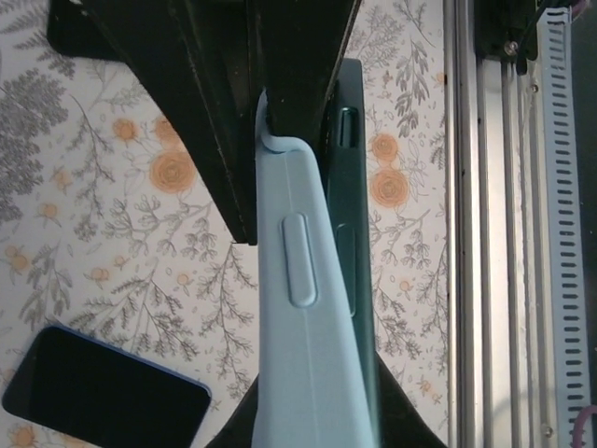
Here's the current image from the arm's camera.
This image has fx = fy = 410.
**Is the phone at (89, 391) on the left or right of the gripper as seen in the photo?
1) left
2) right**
1

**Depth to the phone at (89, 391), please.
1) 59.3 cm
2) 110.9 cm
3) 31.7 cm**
3

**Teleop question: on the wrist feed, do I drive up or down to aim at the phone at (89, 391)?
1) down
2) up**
1

